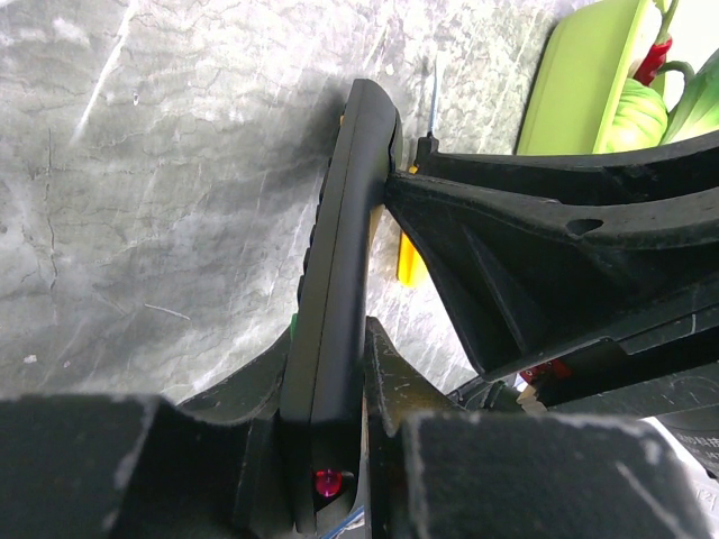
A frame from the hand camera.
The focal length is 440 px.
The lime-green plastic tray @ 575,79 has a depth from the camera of 37.4 centimeters.
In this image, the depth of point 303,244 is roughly 22.3 centimeters.
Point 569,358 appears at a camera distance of 13.5 centimeters.
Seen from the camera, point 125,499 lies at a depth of 3.3 centimeters.
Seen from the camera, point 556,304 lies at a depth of 13.2 centimeters.
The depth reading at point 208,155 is 16.7 centimeters.
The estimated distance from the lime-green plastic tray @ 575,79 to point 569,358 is 33.1 centimeters.
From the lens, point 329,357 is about 8.7 centimeters away.
